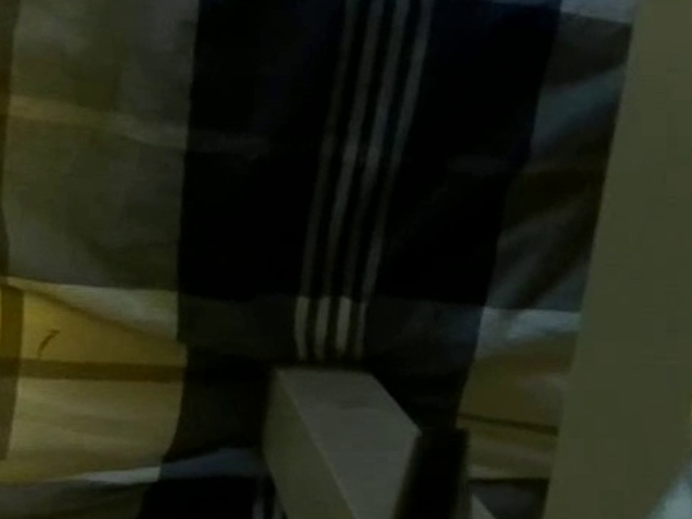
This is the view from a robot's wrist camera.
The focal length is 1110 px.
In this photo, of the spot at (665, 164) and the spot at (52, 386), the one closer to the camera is the spot at (665, 164).
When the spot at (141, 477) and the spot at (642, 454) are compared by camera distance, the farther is the spot at (141, 477).
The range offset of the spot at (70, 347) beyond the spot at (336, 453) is 11.2 centimetres.
